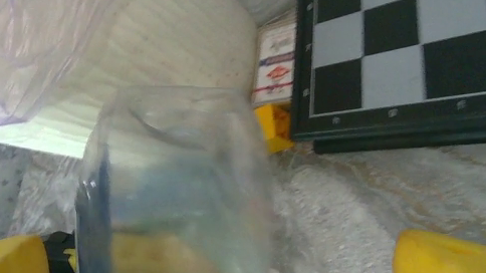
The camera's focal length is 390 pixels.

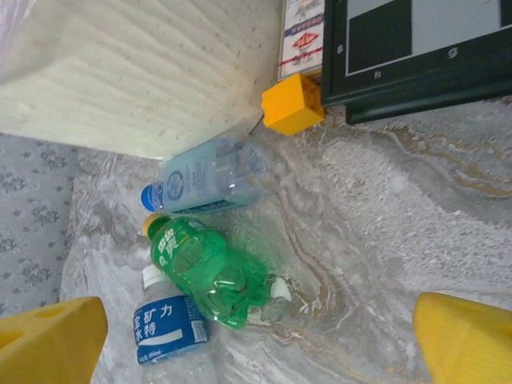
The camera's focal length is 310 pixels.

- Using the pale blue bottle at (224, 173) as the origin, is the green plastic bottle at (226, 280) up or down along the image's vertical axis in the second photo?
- down
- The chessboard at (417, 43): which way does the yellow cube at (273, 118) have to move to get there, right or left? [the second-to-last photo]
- right
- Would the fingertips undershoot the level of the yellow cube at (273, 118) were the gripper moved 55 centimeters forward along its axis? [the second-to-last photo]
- nope
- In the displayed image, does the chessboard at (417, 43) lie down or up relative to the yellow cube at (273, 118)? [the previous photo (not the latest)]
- up
